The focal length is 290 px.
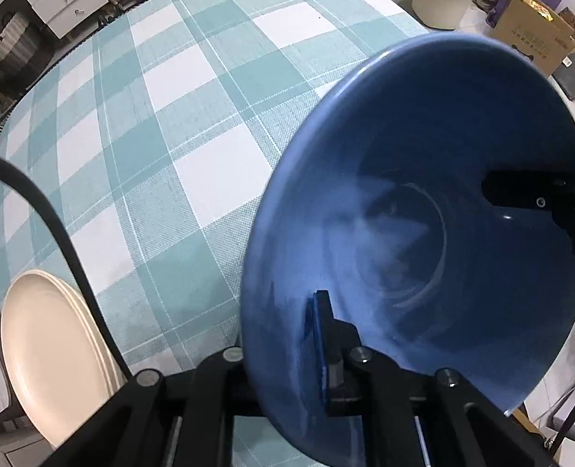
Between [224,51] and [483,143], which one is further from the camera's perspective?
[224,51]

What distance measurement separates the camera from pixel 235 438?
0.633 ft

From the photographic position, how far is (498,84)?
0.07 m

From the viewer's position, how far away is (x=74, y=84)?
28.7cm

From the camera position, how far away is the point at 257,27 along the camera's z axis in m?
0.27

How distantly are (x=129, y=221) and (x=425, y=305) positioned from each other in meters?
0.25

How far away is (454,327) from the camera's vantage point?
0.14m

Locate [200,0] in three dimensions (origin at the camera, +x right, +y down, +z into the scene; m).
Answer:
(-0.131, -0.337, 0.294)

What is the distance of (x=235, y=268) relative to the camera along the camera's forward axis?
22.0 cm

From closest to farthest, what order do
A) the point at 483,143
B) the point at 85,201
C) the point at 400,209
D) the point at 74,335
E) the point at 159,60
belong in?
the point at 483,143 → the point at 400,209 → the point at 74,335 → the point at 85,201 → the point at 159,60

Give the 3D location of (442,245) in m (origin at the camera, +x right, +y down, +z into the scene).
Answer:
(0.088, 0.008, 0.145)

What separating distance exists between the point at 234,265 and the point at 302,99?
0.533ft

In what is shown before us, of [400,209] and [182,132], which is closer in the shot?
[400,209]

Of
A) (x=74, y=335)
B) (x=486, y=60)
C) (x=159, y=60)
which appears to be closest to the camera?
(x=486, y=60)

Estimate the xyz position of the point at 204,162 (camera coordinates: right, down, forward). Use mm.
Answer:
(-74, -62, 239)

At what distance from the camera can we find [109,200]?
9.51 inches

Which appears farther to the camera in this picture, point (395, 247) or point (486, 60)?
point (395, 247)

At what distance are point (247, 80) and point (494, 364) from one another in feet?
1.03

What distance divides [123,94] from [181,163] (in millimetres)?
146

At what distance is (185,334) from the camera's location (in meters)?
0.21

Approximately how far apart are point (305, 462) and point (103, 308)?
0.23m

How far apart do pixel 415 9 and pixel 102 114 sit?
1.12 m

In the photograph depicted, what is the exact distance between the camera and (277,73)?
0.826ft
